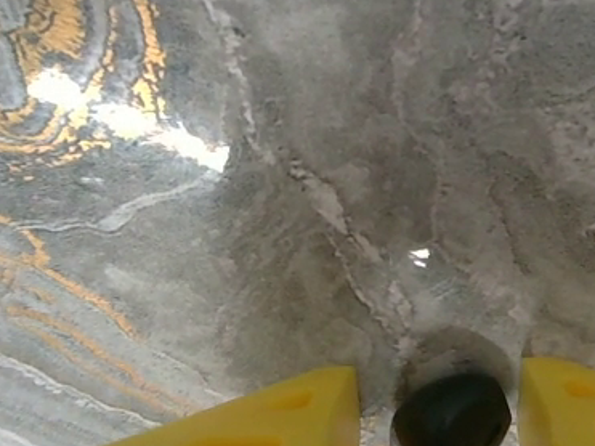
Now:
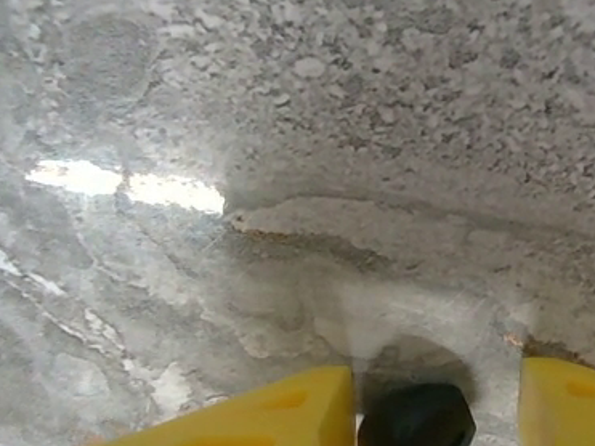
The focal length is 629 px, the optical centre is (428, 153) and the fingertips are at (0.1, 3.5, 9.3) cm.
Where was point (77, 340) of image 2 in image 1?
[365, 309]
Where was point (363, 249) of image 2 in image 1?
out of view
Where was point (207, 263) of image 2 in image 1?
[546, 264]
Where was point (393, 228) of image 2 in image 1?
out of view
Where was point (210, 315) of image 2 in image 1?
[519, 312]
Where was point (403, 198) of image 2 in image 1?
out of view
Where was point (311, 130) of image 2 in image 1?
out of view
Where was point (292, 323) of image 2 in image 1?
[593, 335]
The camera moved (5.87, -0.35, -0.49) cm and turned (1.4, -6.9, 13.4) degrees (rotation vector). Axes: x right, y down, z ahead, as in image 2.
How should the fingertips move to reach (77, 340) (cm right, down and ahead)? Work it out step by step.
Match in image 1: (365, 309)
Lens distortion: small
With the camera's turn undone = (365, 309) rotated by (-1.4, 6.9, -13.4) degrees = (480, 327)
Disparity in x = 480 - 77 = 403 px
Pixels from centre = 480 - 428 = 52 px
Depth = (focal length * move right - pixels from centre * move ahead) / disparity = (629 * 5.87 - 52 * (-0.49)) / 403 = (3692.23 - (-25.48)) / 403 = 3717.71 / 403 = 9.2 cm
Right of the camera = (x - centre x) * depth / focal length = (77 - 428) * 9.2 / 629 = -5.1 cm
Down from the camera = (y - centre y) * depth / focal length = (340 - 153) * 9.2 / 629 = 2.7 cm
From the fingertips = (right, down, depth) - fingertips = (-5.1, 2.7, 9.2) - (0.1, 3.5, 9.3) = (-5.2, -0.8, -0.1) cm
Between the fingers? no
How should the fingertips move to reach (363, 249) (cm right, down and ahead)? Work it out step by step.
Match in image 1: out of view, so can't triangulate
Estimated depth ≈ 8.3 cm
Right of the camera = (x - centre x) * depth / focal length = (363 - 428) * 8.3 / 629 = -0.9 cm
Down from the camera = (y - centre y) * depth / focal length = (249 - 153) * 8.3 / 629 = 1.3 cm
From the fingertips = (right, down, depth) - fingertips = (-0.9, 1.3, 8.3) - (0.1, 3.5, 9.3) = (-1.0, -2.2, -1.0) cm
Between the fingers? no
